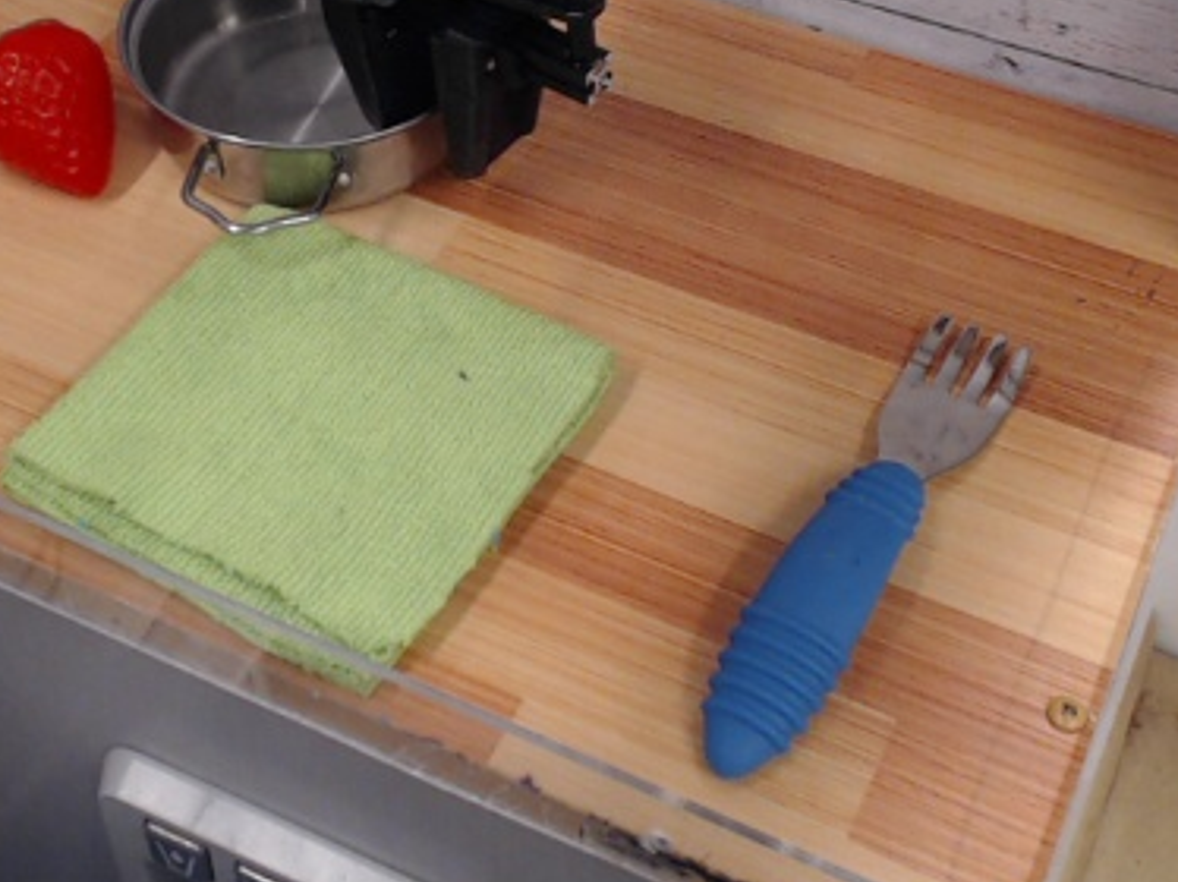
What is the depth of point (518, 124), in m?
0.487
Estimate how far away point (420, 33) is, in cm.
49.5
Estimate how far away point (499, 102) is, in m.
0.459
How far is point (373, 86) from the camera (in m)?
0.489
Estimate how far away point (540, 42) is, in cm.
44.8
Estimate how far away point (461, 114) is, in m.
0.467
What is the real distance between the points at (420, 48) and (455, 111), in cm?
3.7
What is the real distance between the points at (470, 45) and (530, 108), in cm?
4.6
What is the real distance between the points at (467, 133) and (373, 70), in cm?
3.3
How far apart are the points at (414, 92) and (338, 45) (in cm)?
2.9
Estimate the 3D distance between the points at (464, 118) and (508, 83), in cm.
1.6
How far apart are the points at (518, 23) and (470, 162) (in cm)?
4.5
